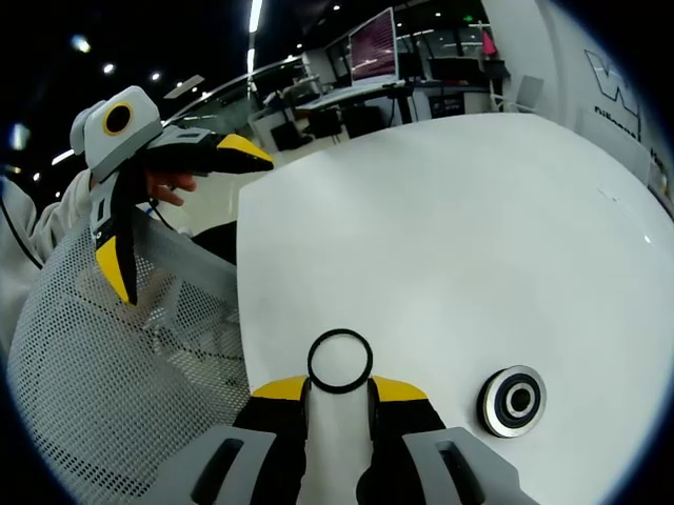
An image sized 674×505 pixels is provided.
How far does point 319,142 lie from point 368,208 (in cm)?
341.4

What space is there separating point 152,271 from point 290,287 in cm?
13.8

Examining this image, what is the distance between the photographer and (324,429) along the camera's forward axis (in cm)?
10.9

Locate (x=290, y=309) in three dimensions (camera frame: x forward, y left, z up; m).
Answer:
(0.177, 0.041, -0.034)

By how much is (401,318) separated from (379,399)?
0.243 ft

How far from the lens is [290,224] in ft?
0.861

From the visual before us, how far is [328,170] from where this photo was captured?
0.345 metres

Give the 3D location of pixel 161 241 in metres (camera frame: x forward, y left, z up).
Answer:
(0.176, 0.185, 0.028)

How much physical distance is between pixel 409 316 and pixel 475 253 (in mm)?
83

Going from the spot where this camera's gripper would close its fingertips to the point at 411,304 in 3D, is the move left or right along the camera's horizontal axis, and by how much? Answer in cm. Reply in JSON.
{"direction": "right", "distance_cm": 4.7}

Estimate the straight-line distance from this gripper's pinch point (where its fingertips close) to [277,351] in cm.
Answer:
5.8

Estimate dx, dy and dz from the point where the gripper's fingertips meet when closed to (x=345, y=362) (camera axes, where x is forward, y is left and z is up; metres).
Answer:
(0.011, 0.000, 0.000)

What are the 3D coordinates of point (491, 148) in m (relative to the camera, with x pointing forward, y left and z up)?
(0.289, -0.273, 0.215)

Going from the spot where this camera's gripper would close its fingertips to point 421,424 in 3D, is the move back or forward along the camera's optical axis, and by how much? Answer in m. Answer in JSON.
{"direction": "back", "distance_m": 0.068}

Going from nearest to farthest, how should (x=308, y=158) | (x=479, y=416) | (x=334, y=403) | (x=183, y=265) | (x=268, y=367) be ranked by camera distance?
(x=479, y=416), (x=334, y=403), (x=268, y=367), (x=183, y=265), (x=308, y=158)

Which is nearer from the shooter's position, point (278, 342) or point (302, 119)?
point (278, 342)

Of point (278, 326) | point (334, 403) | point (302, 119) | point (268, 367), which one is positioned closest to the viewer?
point (334, 403)

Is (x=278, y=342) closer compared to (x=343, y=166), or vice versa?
(x=278, y=342)

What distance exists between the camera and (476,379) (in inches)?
4.09

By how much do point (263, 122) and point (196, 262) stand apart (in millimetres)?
3854

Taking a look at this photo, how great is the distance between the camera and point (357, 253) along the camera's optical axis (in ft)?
0.654

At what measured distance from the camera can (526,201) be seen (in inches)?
7.32

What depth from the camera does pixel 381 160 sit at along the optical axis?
0.324 m

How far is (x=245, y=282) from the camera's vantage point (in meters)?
0.215

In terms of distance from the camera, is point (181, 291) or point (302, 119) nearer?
point (181, 291)

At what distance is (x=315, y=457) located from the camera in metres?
0.097

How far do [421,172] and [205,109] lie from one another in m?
5.572
